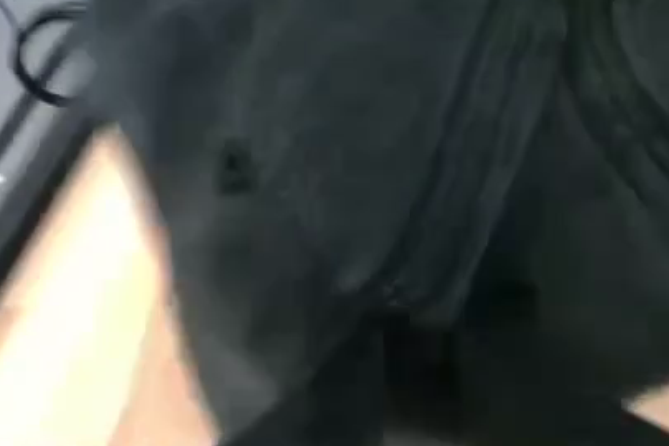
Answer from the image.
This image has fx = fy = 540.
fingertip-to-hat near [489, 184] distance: 3.4 centimeters
